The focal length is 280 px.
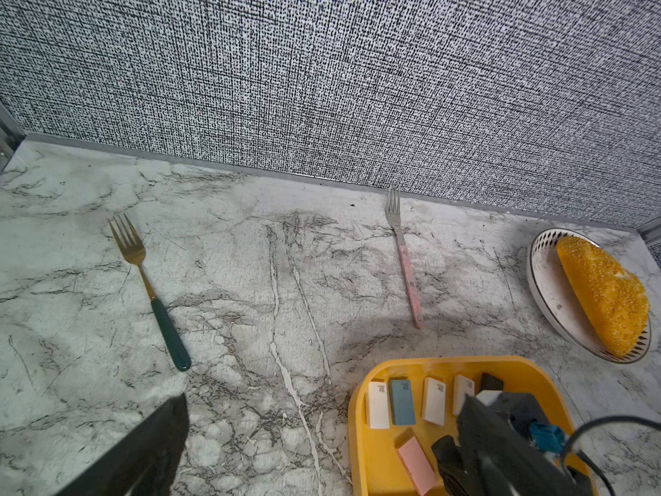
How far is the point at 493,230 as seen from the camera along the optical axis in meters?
0.495

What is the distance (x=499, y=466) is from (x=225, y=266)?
329 millimetres

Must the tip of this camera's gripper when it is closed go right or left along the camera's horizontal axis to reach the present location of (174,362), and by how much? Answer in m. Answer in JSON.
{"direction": "left", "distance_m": 0.157}

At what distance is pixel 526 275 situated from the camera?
0.467 metres

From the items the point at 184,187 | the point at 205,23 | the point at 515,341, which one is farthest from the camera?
the point at 515,341

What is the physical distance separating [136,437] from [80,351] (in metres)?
0.288

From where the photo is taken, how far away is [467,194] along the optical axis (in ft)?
1.738

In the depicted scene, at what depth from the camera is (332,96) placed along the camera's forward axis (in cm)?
37.4

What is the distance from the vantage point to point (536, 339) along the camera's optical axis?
1.366 ft

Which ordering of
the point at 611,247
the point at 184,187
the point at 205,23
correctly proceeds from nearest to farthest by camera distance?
the point at 205,23 < the point at 184,187 < the point at 611,247

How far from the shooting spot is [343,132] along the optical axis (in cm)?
41.6

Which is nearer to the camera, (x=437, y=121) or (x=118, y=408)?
(x=118, y=408)

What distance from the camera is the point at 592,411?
39.0 centimetres

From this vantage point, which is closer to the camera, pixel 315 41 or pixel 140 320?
pixel 140 320

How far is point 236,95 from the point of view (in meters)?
0.363

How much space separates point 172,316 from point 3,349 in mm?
148

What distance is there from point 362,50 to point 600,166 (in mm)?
457

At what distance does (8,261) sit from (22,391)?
0.134 meters

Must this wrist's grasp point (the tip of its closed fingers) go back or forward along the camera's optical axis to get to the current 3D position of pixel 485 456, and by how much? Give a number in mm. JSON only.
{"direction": "back", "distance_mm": 26}

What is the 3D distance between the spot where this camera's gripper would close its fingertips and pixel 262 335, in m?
0.242

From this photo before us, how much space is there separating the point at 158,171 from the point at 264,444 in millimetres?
351

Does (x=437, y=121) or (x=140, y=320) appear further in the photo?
(x=437, y=121)

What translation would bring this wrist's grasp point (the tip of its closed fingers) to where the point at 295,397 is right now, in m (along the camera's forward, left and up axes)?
(0.206, 0.035, -0.101)

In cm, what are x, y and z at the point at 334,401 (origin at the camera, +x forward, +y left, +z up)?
(30.9, -0.4, -16.1)

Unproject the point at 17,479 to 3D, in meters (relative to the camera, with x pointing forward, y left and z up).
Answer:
(0.216, 0.265, -0.182)

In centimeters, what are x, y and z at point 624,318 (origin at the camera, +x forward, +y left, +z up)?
(38.9, -39.2, -8.9)

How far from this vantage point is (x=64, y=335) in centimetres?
26.8
